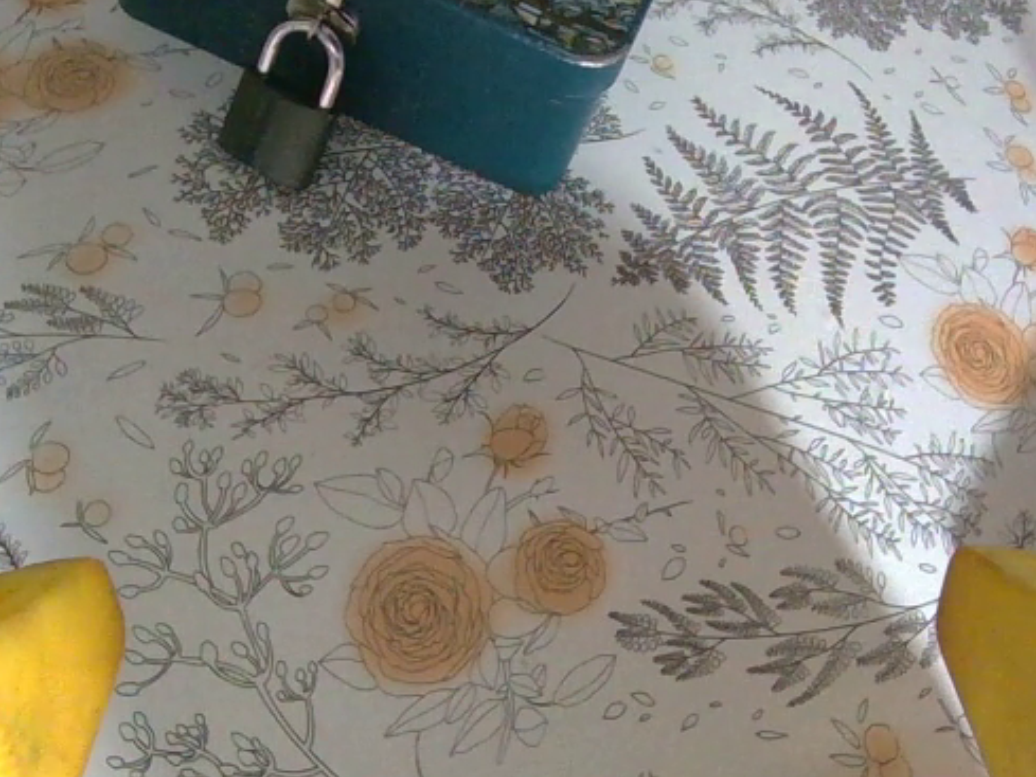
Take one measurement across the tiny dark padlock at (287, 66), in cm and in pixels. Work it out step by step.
Physical size ≈ 2.7 cm
Opposite edges: (259, 57), (339, 85)
Size in pixels = √((339 − 259)² + (85 − 57)²) = 85 px
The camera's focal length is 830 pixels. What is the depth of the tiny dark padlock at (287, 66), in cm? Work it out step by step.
Depth = focal length × physical size ÷ size in pixels = 830 × 2.7 ÷ 85 = 26.4 cm
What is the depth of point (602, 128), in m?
0.306
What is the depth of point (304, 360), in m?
0.247
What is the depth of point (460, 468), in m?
0.243
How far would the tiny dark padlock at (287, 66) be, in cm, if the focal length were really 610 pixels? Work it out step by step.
Depth = focal length × physical size ÷ size in pixels = 610 × 2.7 ÷ 85 = 19.4 cm
